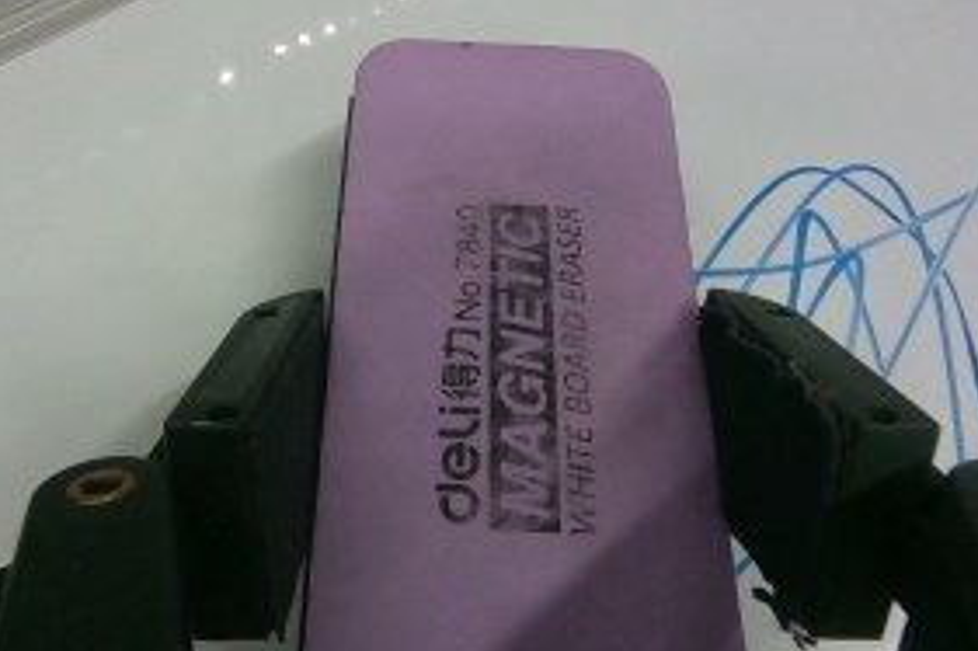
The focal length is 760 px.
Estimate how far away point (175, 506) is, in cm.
7.0
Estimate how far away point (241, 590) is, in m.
0.072
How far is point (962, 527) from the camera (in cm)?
6.1
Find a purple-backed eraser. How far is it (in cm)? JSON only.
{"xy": [520, 617], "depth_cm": 7.7}
